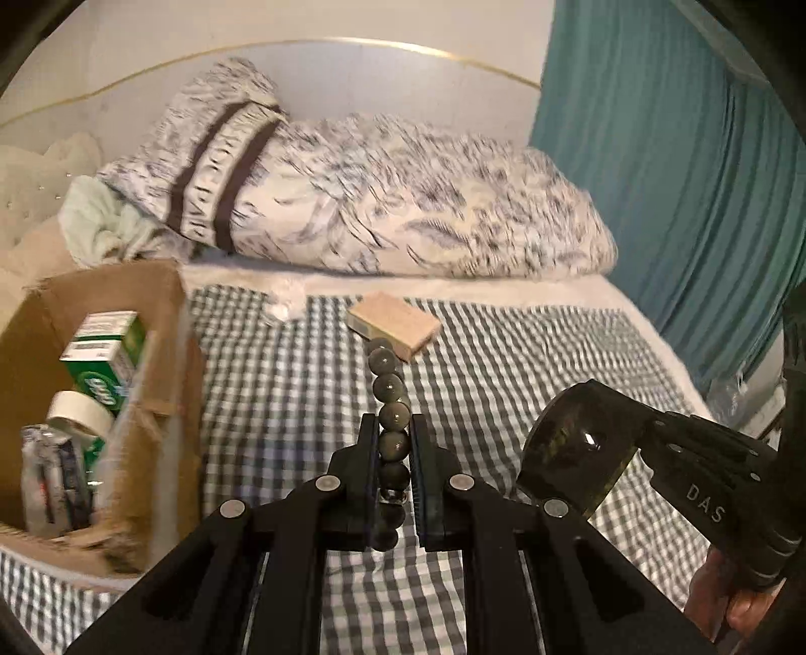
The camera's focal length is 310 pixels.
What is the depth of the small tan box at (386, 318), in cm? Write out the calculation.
True size ≈ 11.4 cm
Endpoints: (356, 301), (428, 343)
Apparent size = √((428 - 356)² + (343 - 301)²) = 83 px
Depth = focal length · true size / apparent size = 310 · 11.4 / 83 = 42.6 cm
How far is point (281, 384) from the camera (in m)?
0.333
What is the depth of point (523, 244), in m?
0.556
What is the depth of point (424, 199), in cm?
49.4
